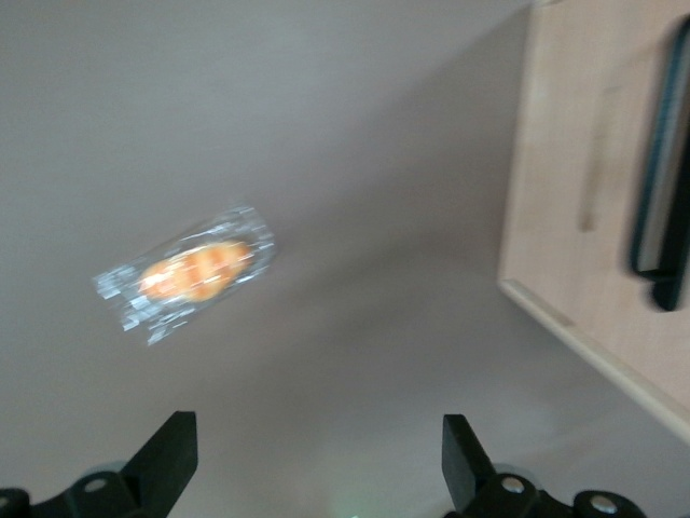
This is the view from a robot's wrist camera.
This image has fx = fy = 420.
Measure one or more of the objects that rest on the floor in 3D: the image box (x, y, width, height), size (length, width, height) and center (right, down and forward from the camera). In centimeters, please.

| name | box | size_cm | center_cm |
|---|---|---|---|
| plastic wrapped bread | [94, 206, 180, 138] | [21.8, 10.1, 1.6] | [-18.8, 2.2, 50.6] |

